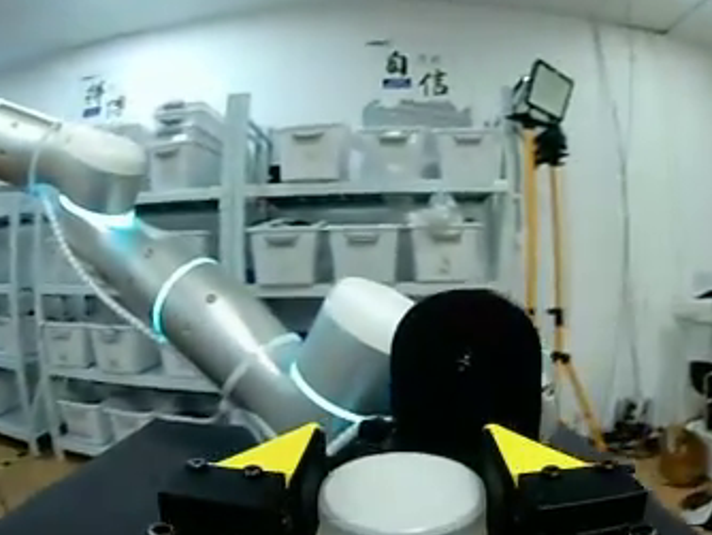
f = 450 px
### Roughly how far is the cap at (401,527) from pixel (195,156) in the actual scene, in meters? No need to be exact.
1.99

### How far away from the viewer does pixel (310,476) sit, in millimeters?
97

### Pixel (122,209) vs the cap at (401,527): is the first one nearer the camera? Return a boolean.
False

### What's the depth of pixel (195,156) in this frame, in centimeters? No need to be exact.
186

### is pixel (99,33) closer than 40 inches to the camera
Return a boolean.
False

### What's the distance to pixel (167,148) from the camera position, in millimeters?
1819

